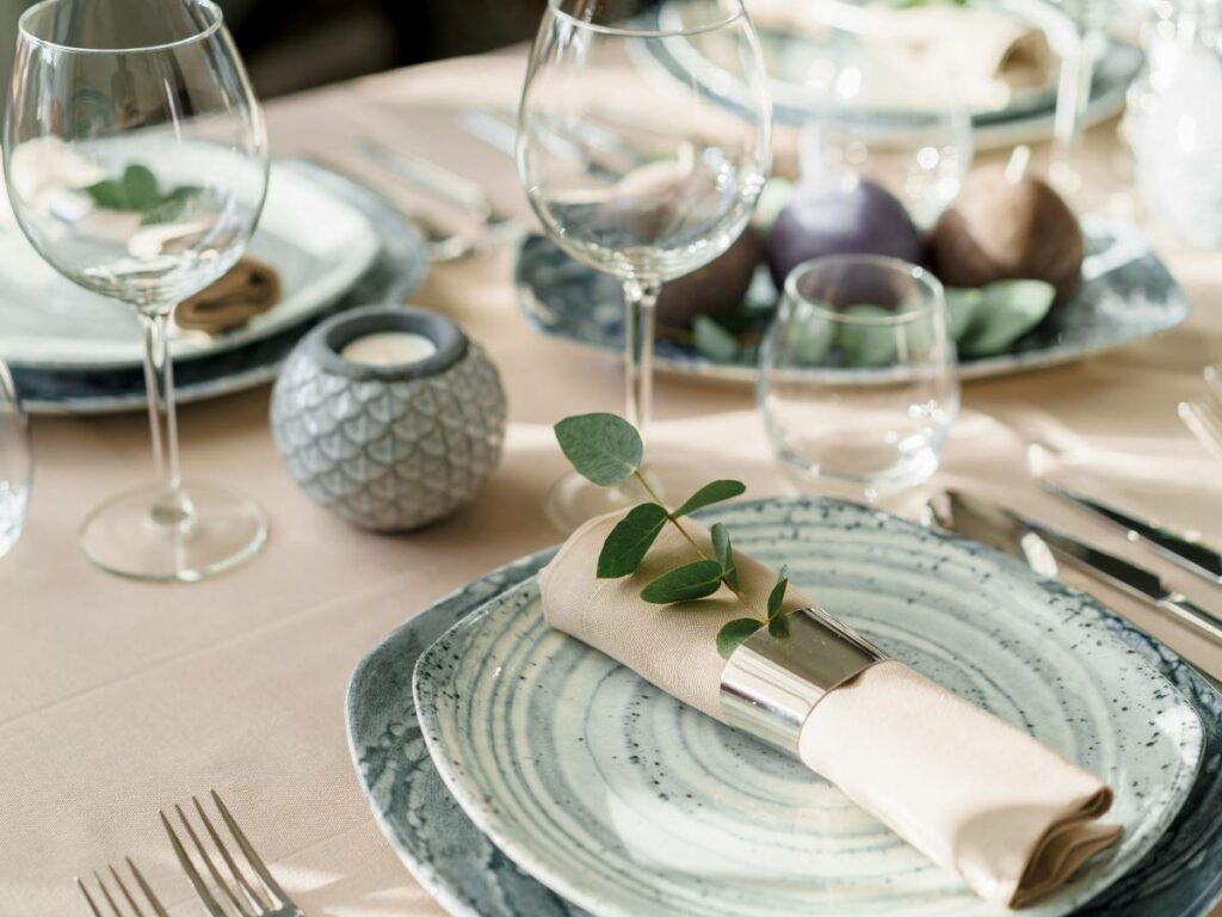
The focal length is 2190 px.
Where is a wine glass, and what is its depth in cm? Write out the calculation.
Location: (858, 376)
Endpoints: (856, 497), (861, 254)
Size in the image = √((861 - 856)² + (497 - 254)²) = 243 px
Actual size ≈ 9.9 cm
Depth = focal length × actual size / size in the image = 2190 × 9.9 / 243 = 89.2 cm
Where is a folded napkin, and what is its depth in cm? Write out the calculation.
Location: (858, 728)
Endpoints: (555, 558), (1087, 856)
Size in the image = √((1087 - 555)² + (856 - 558)²) = 610 px
Actual size ≈ 18.7 cm
Depth = focal length × actual size / size in the image = 2190 × 18.7 / 610 = 67.1 cm
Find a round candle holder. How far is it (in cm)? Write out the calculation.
Location: (389, 420)
Endpoints: (271, 404), (504, 436)
Size in the image = √((504 - 271)² + (436 - 404)²) = 235 px
Actual size ≈ 9.1 cm
Depth = focal length × actual size / size in the image = 2190 × 9.1 / 235 = 84.8 cm
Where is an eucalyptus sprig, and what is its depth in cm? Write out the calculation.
Location: (647, 521)
Endpoints: (566, 418), (773, 635)
Size in the image = √((773 - 566)² + (635 - 418)²) = 300 px
Actual size ≈ 10.2 cm
Depth = focal length × actual size / size in the image = 2190 × 10.2 / 300 = 74.5 cm
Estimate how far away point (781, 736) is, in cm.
69.7
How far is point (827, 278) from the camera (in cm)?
90.8
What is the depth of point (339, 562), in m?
0.859
